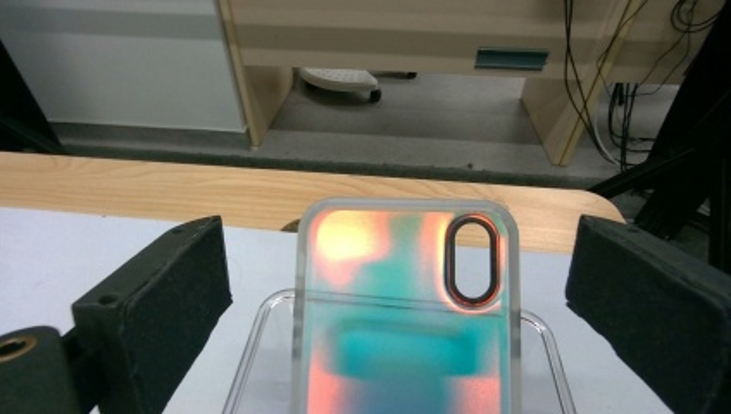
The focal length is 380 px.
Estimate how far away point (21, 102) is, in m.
1.18
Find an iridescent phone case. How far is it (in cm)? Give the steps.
Location: (406, 311)
Edge pixels: (295, 306), (518, 306)
Size in the image = 518 - 295 = 223 px
Actual size ~ 7.5 cm
Depth = focal length * actual size / size in the image = 380 * 7.5 / 223 = 12.8 cm
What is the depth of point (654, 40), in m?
1.08
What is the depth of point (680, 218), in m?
1.05
